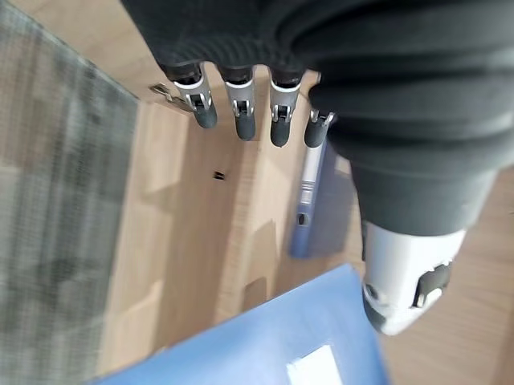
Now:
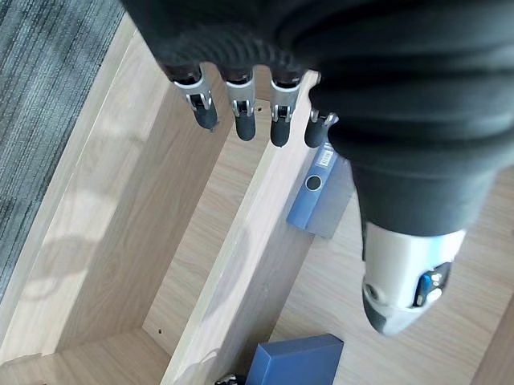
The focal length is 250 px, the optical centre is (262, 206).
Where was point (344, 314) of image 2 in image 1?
hidden
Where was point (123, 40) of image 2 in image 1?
[139, 138]
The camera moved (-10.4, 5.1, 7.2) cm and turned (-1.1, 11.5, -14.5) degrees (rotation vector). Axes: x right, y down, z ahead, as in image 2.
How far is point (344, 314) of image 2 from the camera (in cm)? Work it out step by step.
Same point in image 1: hidden, so can't triangulate
Depth ~ 55.0 cm
